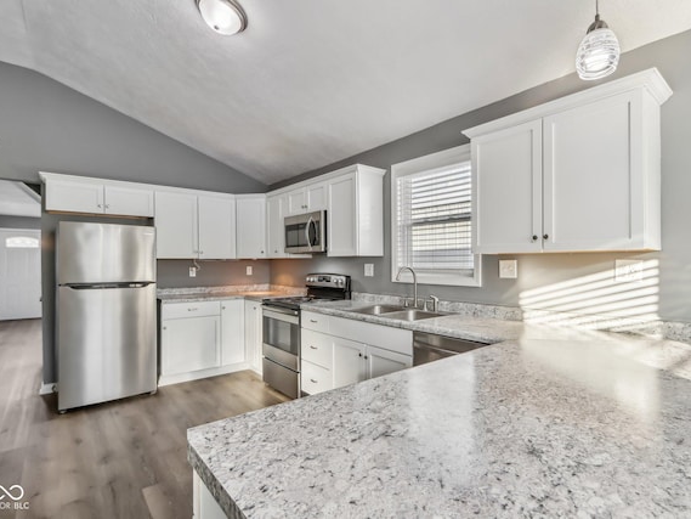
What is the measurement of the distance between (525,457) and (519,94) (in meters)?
2.39

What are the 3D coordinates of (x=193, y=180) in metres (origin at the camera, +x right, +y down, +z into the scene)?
(-1.86, -0.97, 4.61)

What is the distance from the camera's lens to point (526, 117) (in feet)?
6.56

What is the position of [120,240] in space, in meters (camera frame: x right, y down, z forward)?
(-2.05, -0.18, 3.45)

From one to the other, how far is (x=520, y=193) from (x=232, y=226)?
3412mm

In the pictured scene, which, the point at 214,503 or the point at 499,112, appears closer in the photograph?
the point at 214,503

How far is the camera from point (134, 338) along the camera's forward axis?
3.53 m

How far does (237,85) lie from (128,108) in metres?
1.69

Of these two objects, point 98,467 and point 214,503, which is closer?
point 214,503

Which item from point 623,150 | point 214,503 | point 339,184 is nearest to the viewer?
point 214,503

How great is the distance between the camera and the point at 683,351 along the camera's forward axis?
1485 millimetres

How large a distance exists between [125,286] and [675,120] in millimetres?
4169

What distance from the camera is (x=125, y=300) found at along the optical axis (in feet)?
11.4

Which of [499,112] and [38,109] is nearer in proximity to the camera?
[499,112]

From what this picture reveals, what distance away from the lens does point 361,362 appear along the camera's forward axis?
8.72 feet

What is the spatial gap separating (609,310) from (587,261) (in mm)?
291

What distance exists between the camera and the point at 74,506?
6.62ft

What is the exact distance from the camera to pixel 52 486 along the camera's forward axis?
2.19m

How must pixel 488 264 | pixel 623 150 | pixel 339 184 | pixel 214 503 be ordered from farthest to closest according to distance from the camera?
pixel 339 184 > pixel 488 264 > pixel 623 150 > pixel 214 503

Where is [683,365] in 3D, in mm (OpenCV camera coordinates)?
(1238, 387, 1290)

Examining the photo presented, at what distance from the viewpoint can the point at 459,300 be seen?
2773 millimetres

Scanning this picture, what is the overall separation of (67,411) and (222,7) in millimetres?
3414

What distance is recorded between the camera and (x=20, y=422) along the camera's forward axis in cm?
304
